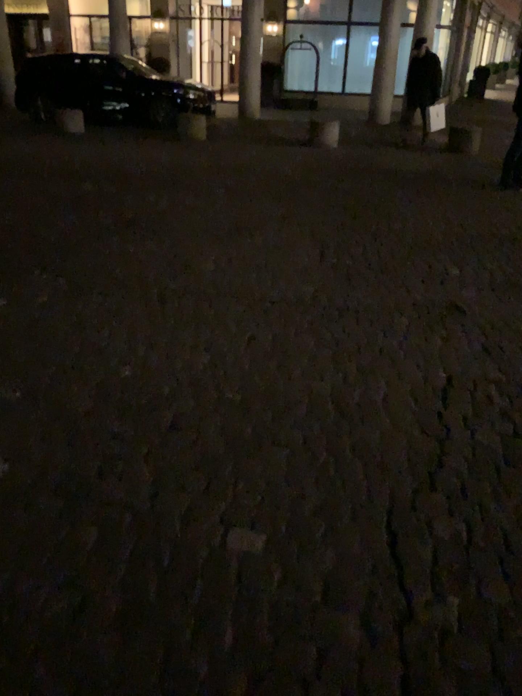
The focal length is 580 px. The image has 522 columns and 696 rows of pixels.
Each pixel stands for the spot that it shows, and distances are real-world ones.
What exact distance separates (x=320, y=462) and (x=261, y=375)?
0.63 meters

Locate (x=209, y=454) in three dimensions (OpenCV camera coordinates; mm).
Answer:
(-172, 386, 1981)

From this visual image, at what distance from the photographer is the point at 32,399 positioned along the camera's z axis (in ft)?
7.37

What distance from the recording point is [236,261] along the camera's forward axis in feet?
12.8

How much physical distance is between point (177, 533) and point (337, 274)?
242 centimetres

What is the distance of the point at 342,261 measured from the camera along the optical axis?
399cm

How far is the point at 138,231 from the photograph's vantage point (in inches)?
177

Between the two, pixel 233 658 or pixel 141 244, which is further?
pixel 141 244

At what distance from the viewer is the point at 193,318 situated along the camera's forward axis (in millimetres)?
3016

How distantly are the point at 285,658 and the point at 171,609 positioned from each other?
11.8 inches

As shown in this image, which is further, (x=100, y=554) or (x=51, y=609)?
(x=100, y=554)

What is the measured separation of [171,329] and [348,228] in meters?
2.37

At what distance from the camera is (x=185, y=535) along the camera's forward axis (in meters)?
1.64

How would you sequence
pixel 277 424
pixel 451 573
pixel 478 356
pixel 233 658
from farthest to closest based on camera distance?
1. pixel 478 356
2. pixel 277 424
3. pixel 451 573
4. pixel 233 658

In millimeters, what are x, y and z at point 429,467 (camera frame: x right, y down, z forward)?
(575, 431, 1974)

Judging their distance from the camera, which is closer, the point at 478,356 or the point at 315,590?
the point at 315,590

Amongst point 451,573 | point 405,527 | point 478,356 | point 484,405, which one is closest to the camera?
point 451,573

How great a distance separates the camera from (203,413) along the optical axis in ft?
7.25

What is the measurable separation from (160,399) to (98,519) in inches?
26.2

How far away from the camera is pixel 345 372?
2.55 metres

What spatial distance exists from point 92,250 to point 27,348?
1532 mm

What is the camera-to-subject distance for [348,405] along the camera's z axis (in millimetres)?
2307

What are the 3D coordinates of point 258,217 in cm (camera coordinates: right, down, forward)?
(-1, -105, 496)
